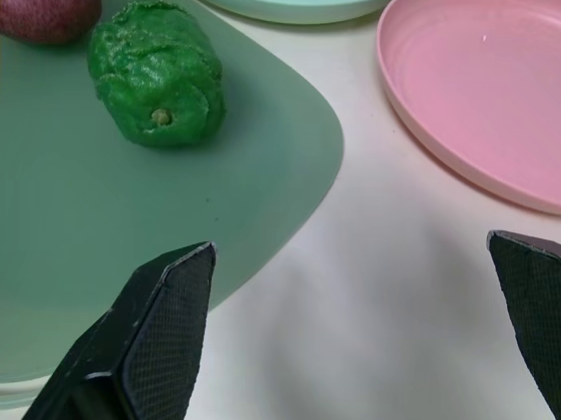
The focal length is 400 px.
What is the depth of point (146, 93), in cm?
15.4
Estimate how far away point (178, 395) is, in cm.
7.4
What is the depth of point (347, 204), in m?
0.194
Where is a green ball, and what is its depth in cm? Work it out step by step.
Location: (158, 72)
Edge pixels: (116, 12), (200, 139)
Size in the image = √((200 − 116)² + (139 − 12)²) = 152 px
Physical size ≈ 6.2 cm
Depth = focal length × physical size ÷ size in the image = 400 × 6.2 ÷ 152 = 16.3 cm
